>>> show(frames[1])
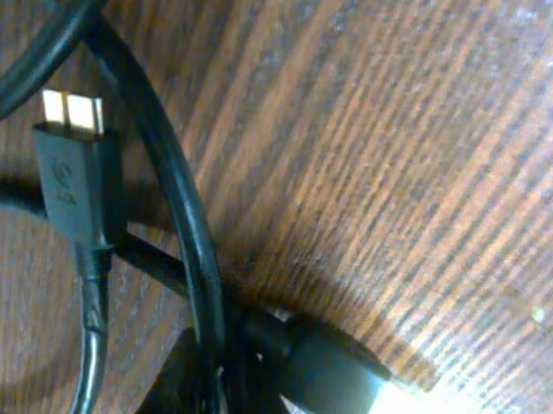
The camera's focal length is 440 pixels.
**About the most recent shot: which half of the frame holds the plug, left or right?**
left

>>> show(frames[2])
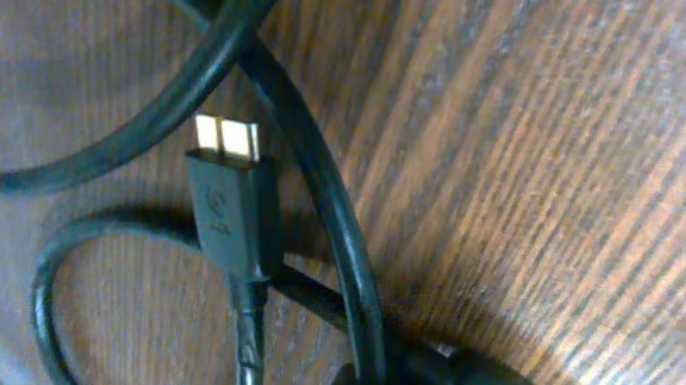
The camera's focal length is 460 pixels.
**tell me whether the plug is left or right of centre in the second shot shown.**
left

